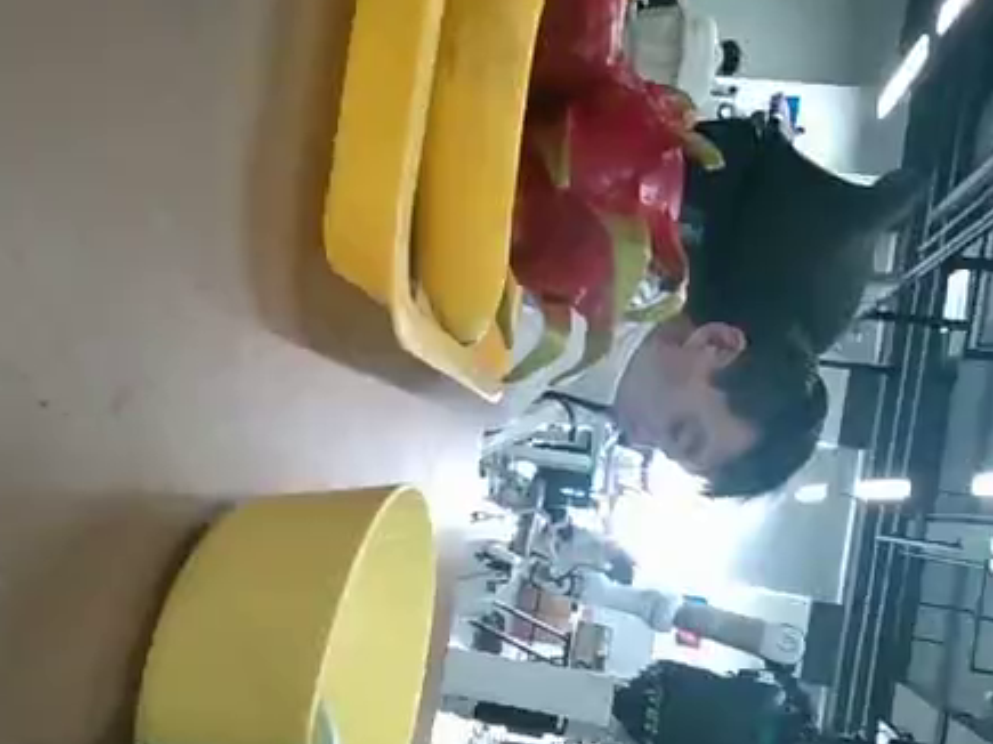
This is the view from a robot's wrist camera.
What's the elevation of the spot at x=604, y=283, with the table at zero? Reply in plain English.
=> Measured up from the table, the spot at x=604, y=283 is at 7.9 cm.
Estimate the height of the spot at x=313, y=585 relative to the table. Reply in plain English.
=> The spot at x=313, y=585 is 4.1 cm above the table.
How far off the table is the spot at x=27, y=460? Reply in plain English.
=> Measured up from the table, the spot at x=27, y=460 is at 0.0 cm.
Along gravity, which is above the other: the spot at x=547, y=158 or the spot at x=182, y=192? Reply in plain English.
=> The one that's higher is the spot at x=547, y=158.
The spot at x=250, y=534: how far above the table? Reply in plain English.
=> The spot at x=250, y=534 is 1.7 cm above the table.
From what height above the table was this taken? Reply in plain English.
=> The lens's height over the table is 10.2 cm.
